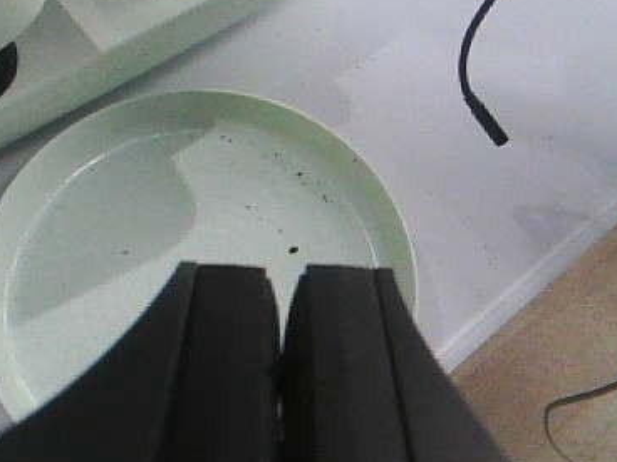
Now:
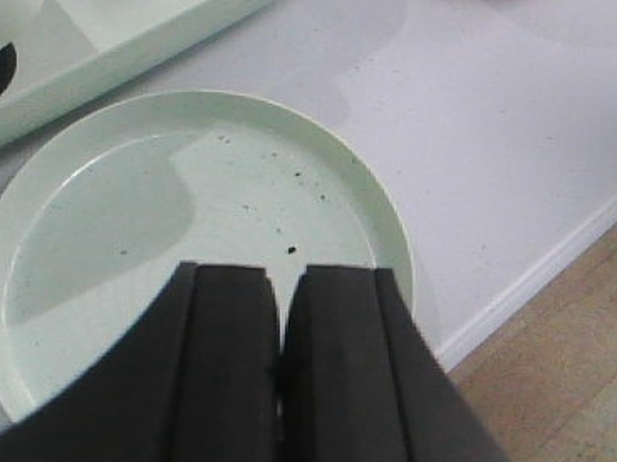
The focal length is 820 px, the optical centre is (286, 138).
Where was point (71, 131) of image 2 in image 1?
[72, 130]
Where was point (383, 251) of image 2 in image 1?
[384, 251]
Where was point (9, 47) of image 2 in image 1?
[10, 47]
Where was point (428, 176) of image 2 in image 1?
[430, 176]
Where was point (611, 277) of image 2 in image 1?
[611, 276]
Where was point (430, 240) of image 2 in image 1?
[431, 240]
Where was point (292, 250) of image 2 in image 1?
[294, 250]
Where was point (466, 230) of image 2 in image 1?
[468, 230]
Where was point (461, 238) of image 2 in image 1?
[463, 238]
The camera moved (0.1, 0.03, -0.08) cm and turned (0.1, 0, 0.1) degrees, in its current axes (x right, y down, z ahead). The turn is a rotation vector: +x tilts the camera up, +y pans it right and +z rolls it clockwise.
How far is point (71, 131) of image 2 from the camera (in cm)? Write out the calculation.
In image 1: (72, 130)
Lens distortion: small
Without the rotation = (72, 130) rotated by (-0.1, 0, -0.1) degrees = (72, 132)
Disparity in x = 72 - 71 = 1 px, too small to triangulate
Depth by eye ≈ 37.8 cm
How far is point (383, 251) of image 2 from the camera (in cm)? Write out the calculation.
In image 1: (384, 251)
Lens distortion: small
Without the rotation = (384, 251) rotated by (-0.1, 0, -0.1) degrees = (384, 252)
Disparity in x = 384 - 383 = 1 px, too small to triangulate
Depth by eye ≈ 37.9 cm
